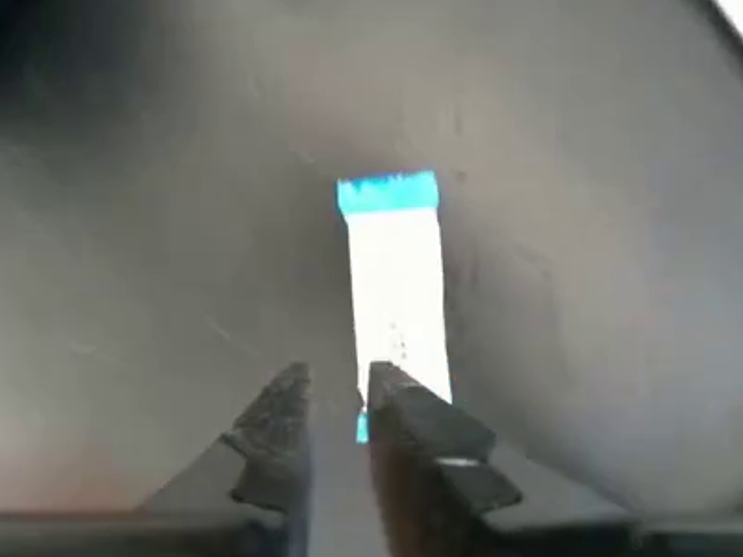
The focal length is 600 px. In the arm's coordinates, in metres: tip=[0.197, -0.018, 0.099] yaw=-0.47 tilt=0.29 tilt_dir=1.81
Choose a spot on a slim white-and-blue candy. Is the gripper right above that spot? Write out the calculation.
Slim white-and-blue candy: pixel (390, 202)
Spot straight below the gripper: (374, 295)
Error right in the picture ≈ 0.005 m
Error up in the picture ≈ 0.033 m
Picture right, in the arm's axes = (cos(yaw), sin(yaw)) = (cos(-0.47), sin(-0.47)) = (0.892, -0.453)
Picture up, in the arm's axes = (-sin(yaw), cos(yaw)) = (0.453, 0.892)
Move = error right * picture right + error up * picture up = 0.005 * (0.892, -0.453) + 0.033 * (0.453, 0.892) = (0.019, 0.027) m
Goal = tip + move = (0.197, -0.018) + (0.019, 0.027) = (0.216, 0.009) m
Distance to move = sqrt(0.019^2 + 0.027^2) = 0.033 m
Lined up (within 0.02 m)? 0.033 >= 0.02, so no
